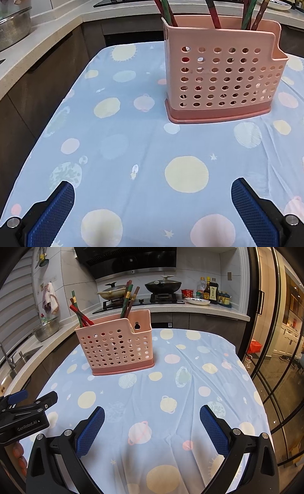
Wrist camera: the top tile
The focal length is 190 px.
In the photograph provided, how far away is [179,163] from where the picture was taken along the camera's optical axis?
24.2cm

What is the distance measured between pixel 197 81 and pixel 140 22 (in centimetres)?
62.5

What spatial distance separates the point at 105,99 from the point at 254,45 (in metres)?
0.259

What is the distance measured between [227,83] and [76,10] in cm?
89.7

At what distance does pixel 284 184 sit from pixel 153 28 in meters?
0.750

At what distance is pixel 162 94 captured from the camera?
338mm

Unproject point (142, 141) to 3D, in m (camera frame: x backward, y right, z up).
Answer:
(-0.270, -0.013, -0.025)

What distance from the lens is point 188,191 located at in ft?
0.701

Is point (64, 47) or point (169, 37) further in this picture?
point (64, 47)

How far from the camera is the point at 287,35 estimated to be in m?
0.650

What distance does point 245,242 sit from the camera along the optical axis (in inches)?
6.35

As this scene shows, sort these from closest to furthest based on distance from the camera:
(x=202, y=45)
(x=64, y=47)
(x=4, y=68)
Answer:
(x=202, y=45)
(x=4, y=68)
(x=64, y=47)

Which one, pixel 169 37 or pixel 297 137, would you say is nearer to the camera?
pixel 169 37

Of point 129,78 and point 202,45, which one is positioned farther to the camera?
point 129,78

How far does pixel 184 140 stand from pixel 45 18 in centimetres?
87.4

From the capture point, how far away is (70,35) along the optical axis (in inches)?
26.34

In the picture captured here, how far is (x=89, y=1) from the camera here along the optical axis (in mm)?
966

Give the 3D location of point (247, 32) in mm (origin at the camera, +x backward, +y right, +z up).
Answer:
(-185, 110, 105)

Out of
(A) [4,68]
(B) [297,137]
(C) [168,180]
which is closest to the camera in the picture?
(C) [168,180]

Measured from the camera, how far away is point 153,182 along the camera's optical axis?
226mm

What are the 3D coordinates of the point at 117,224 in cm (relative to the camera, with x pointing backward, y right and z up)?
(-19.0, -3.8, -11.2)

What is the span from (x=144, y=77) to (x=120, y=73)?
57mm

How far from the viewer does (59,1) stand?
2.388ft
